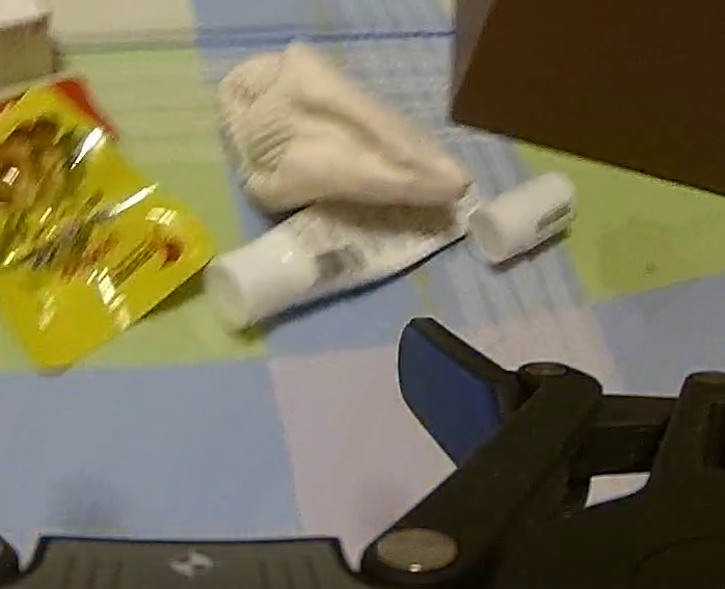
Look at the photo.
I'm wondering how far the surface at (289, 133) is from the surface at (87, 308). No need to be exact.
It's about 10 centimetres.
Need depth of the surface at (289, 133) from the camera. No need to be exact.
Close to 29 centimetres.
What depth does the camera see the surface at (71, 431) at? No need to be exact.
I'd say 26 centimetres.
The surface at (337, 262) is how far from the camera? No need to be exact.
30 centimetres, roughly.
